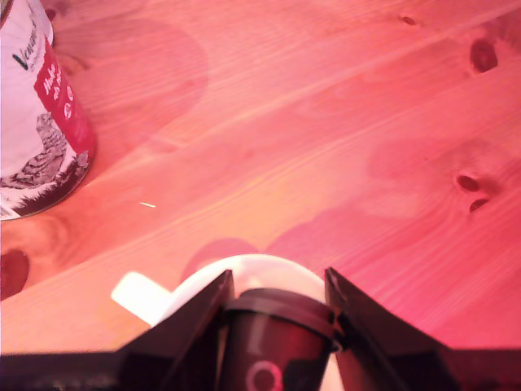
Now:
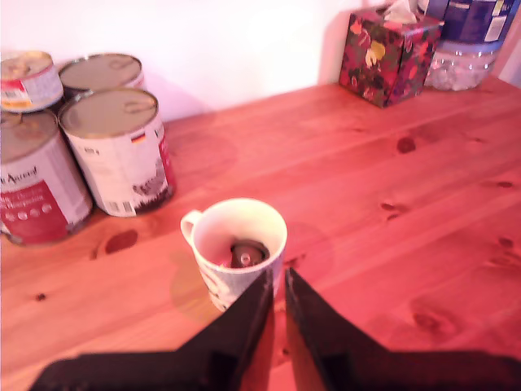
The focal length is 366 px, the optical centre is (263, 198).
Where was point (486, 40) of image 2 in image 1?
out of view
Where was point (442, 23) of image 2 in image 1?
out of view
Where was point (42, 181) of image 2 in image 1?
out of view
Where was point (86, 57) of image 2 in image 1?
out of view
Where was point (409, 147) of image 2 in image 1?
[488, 60]
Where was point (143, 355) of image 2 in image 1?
on the gripper
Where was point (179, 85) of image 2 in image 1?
out of view
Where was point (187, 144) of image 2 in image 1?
[110, 42]
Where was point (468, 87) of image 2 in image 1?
out of view
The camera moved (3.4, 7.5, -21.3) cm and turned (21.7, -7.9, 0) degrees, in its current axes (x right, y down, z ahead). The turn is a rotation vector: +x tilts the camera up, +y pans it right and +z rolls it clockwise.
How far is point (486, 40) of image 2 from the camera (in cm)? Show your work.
Same point in image 1: out of view, so can't triangulate
Estimated depth ≈ 59.0 cm
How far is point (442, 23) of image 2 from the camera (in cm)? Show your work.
Same point in image 1: out of view, so can't triangulate
Estimated depth ≈ 57.0 cm
